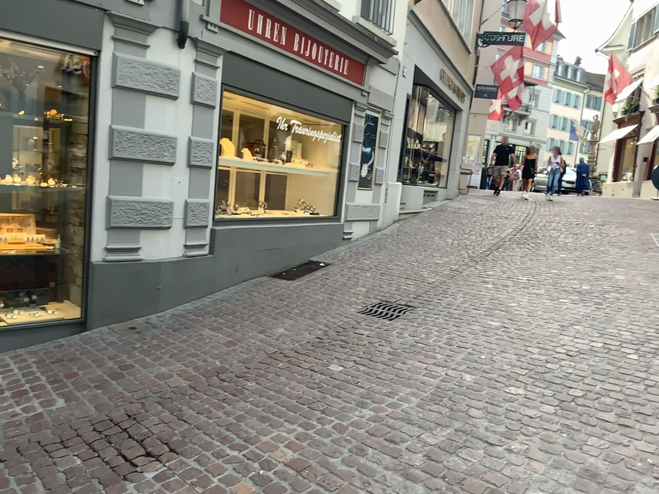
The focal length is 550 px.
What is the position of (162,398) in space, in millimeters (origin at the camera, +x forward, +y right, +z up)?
(3230, -953, -891)

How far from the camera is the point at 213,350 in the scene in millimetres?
3975

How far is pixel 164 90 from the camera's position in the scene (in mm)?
4512

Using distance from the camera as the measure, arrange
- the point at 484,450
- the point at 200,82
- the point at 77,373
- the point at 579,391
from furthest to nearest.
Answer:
the point at 200,82, the point at 77,373, the point at 579,391, the point at 484,450

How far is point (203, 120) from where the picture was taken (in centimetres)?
498

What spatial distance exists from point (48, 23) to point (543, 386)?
4110 mm

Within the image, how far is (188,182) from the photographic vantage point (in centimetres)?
490

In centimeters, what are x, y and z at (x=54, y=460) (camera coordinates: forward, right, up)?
(260, -128, -101)

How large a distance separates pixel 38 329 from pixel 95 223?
90 centimetres

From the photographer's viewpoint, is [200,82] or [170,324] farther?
[200,82]

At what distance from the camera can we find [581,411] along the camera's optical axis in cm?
301

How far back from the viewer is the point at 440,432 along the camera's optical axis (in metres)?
2.77

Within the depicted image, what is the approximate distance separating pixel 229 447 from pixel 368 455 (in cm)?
67

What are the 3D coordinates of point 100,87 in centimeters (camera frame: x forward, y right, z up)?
(419, -171, 122)

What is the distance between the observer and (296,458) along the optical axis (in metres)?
2.55

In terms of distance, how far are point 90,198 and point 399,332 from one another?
2.68m

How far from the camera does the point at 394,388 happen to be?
3.32 metres

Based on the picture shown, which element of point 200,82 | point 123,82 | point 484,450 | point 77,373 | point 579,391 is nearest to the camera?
point 484,450

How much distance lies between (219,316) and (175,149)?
148cm

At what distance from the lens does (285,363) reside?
147 inches

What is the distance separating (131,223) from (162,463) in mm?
2416

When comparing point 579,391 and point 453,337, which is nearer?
point 579,391

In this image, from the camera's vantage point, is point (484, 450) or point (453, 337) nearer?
point (484, 450)
